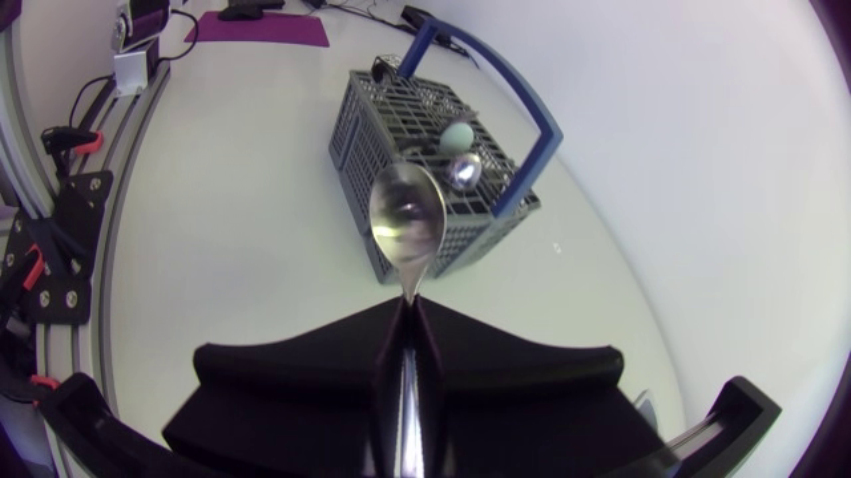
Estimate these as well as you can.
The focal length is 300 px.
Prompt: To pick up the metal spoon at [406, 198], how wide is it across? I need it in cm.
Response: 3 cm

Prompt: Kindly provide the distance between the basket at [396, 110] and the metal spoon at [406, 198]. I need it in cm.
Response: 21 cm

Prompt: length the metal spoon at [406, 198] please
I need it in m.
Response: 0.04 m

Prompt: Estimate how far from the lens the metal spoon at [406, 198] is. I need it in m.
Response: 0.11 m

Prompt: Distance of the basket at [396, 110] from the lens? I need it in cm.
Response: 29 cm

